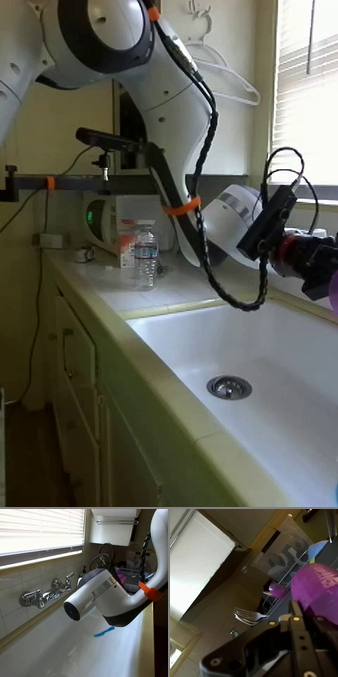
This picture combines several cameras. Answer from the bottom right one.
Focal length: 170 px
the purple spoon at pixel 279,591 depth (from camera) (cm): 41
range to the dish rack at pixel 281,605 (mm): 416
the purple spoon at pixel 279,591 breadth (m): 0.04
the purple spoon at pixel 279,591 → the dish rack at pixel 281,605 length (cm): 4
